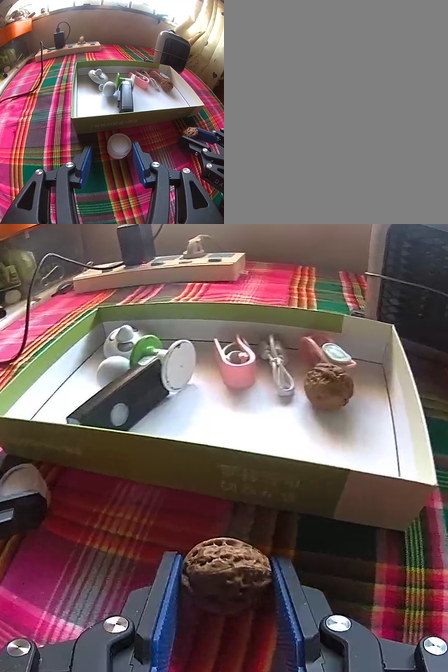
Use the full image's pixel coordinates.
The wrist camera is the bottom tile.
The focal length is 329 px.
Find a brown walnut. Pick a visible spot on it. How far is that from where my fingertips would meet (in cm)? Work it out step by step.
Where the fingertips would meet: pixel (225, 569), depth ≈ 12.9 cm
Brown walnut: pixel (228, 575), depth ≈ 10.3 cm
Forward = object depth − fingertip depth = 10.3 − 12.9 = -2.6 cm
Right of the fingertips ≈ 0.1 cm
Down from the fingertips ≈ -0.5 cm
Total distance = √(forward² + right² + down²) = √((-2.6)² + 0.1² + (-0.5)²) = 2.6 cm
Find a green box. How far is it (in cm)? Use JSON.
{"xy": [171, 452], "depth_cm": 13.3}
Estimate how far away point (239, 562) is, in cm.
10.5
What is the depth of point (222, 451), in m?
0.124
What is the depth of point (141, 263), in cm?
38.4
